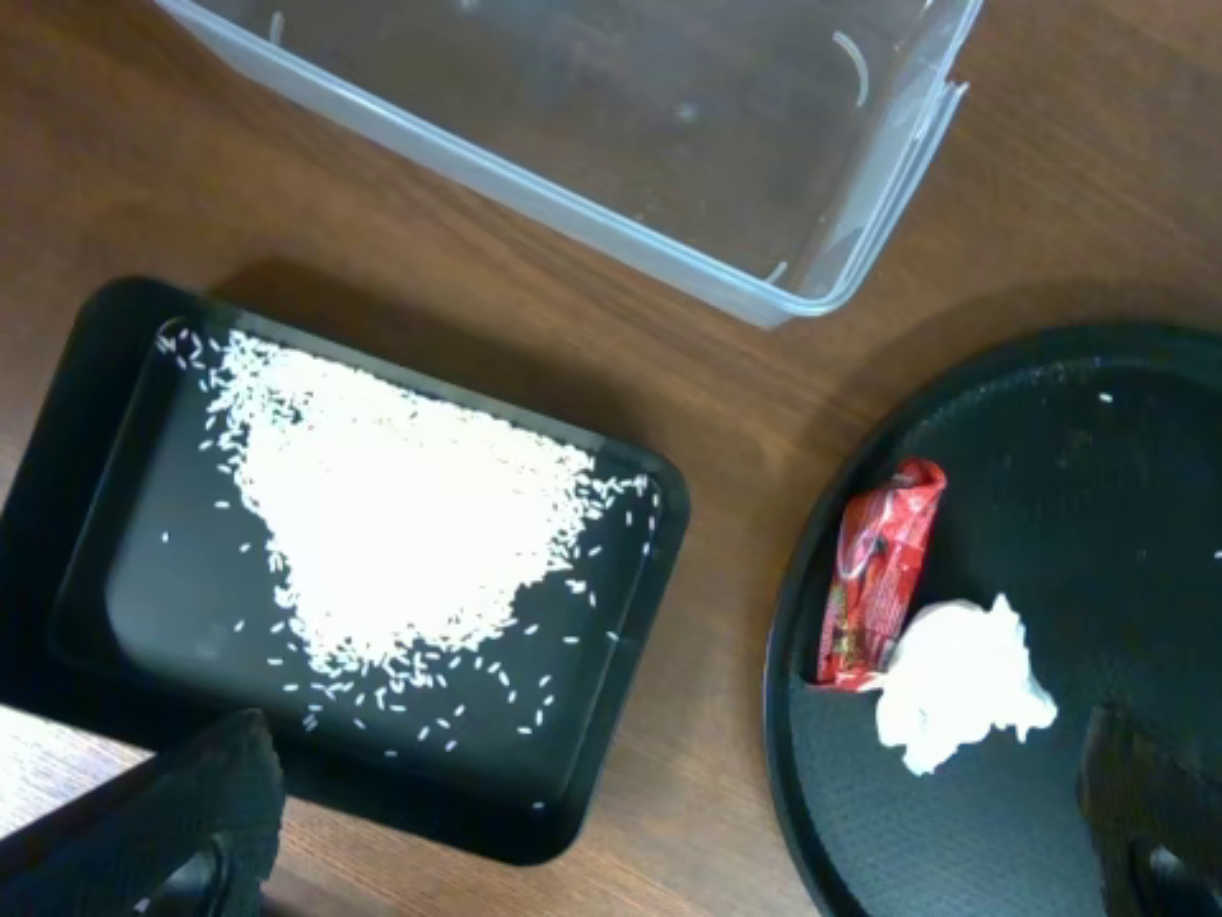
The red snack wrapper lands on which side, right or left, if the image is flipped side-to-side?

left

Taking x to grow rightward, would the offset dx = x_object - x_centre for the red snack wrapper be positive or negative?

positive

